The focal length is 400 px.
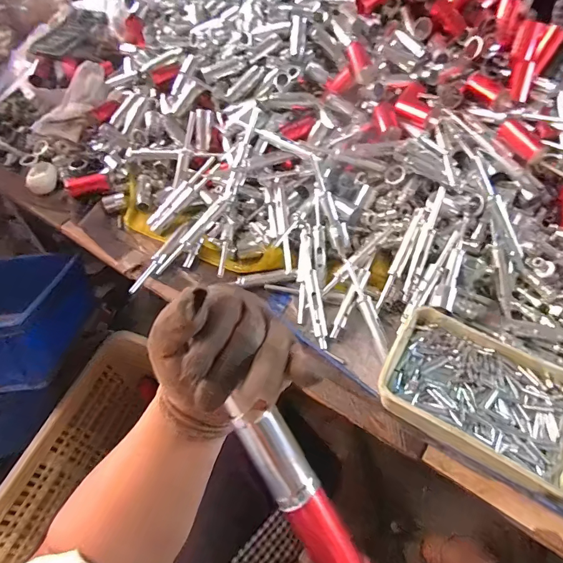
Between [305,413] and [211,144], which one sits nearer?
[211,144]

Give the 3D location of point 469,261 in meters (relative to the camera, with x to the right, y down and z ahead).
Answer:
(0.248, -0.027, 0.526)

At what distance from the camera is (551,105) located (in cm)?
55.4

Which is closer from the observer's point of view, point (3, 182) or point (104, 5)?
point (3, 182)

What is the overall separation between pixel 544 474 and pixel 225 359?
36.8 cm

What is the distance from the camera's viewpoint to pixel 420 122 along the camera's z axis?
564 millimetres

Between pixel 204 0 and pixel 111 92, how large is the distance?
23.4 cm

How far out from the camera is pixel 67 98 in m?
0.708

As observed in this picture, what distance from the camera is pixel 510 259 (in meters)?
0.527

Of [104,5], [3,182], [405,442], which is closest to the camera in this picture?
[405,442]

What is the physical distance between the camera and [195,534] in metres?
0.673

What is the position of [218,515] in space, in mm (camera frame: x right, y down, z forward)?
(-108, 398, 680)

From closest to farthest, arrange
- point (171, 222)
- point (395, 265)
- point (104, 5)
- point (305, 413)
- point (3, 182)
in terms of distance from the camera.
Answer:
point (395, 265) → point (171, 222) → point (3, 182) → point (104, 5) → point (305, 413)

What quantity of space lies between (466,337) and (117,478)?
1.300 feet

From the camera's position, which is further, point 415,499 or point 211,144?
point 415,499

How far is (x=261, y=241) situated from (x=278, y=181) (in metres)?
0.101

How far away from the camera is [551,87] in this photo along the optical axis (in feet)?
1.838

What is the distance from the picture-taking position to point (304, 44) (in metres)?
0.652

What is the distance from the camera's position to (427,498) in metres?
0.862

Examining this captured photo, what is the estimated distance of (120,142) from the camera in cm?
69.6

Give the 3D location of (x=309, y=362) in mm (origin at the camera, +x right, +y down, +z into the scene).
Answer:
(35, 99, 490)

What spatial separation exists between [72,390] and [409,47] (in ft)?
2.793

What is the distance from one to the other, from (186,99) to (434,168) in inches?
16.24
